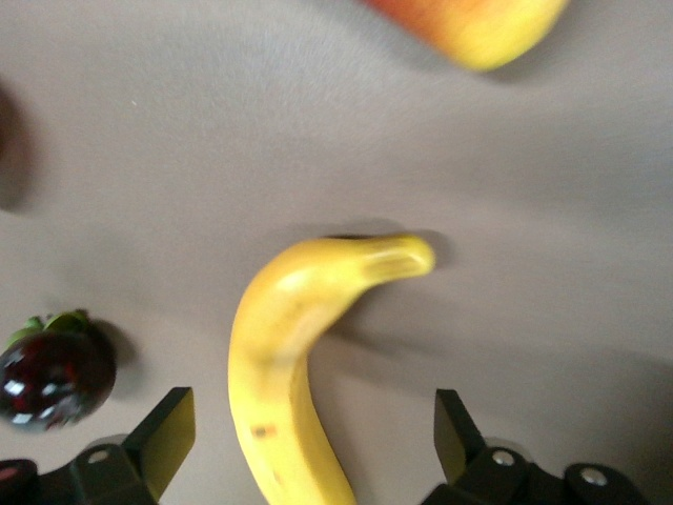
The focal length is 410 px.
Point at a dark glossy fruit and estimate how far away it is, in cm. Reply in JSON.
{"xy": [53, 372], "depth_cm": 21.6}
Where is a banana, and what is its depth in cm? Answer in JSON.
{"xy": [285, 348], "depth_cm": 17.0}
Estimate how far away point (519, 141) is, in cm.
14.8
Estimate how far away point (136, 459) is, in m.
0.112
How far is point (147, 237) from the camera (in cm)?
21.4
